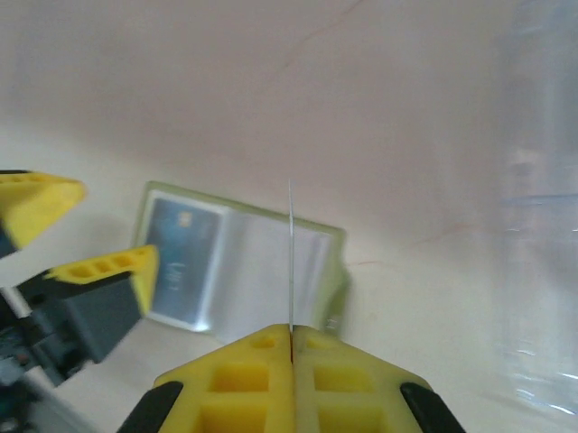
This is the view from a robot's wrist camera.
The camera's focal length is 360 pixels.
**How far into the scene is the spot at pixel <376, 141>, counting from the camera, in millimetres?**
233 millimetres

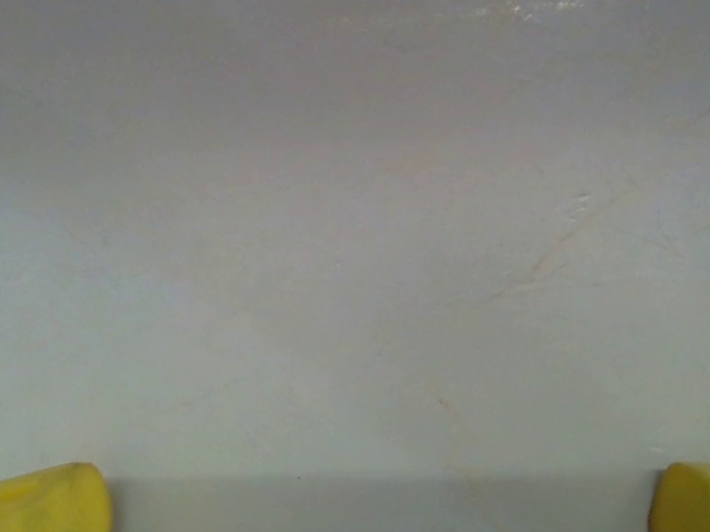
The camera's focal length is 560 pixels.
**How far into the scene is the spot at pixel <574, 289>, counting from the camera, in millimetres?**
92 millimetres

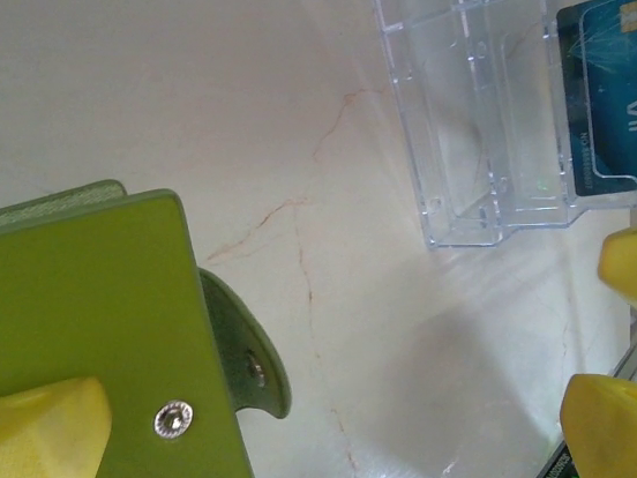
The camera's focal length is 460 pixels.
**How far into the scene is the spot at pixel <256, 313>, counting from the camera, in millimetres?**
149 millimetres

